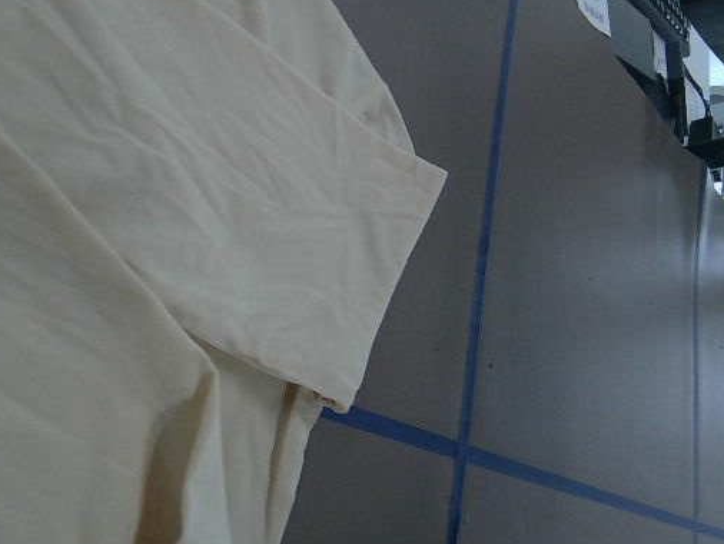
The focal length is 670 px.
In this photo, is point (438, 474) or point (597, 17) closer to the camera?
point (438, 474)

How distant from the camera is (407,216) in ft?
1.193

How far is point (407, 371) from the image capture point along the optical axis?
1.203ft

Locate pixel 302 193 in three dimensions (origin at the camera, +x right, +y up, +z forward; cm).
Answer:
(-2.8, 3.7, 31.6)

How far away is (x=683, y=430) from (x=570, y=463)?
9.62 inches

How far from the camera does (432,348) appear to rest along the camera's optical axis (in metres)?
0.386

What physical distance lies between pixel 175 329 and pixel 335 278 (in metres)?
0.094

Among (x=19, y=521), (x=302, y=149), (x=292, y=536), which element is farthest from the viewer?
(x=302, y=149)

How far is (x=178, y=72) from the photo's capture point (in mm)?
271

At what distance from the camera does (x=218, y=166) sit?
280 mm

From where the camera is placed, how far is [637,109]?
678 millimetres

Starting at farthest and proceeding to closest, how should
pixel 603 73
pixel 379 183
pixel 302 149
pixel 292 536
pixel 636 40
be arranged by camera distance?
pixel 636 40, pixel 603 73, pixel 379 183, pixel 302 149, pixel 292 536

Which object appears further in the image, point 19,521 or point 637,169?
point 637,169

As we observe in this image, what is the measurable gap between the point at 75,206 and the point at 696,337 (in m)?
0.687

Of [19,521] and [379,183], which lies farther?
[379,183]

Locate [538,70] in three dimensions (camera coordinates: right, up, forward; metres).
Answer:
(0.137, 0.157, 0.524)

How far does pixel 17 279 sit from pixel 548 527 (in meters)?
0.384

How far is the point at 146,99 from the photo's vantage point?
0.846ft

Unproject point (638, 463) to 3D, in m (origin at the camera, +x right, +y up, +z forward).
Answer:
(0.236, -0.163, 0.585)

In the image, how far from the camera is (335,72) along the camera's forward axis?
34.5 centimetres

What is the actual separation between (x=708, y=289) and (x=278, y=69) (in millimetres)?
651

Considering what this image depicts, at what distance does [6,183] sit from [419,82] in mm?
260

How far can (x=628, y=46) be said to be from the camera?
2.590 feet
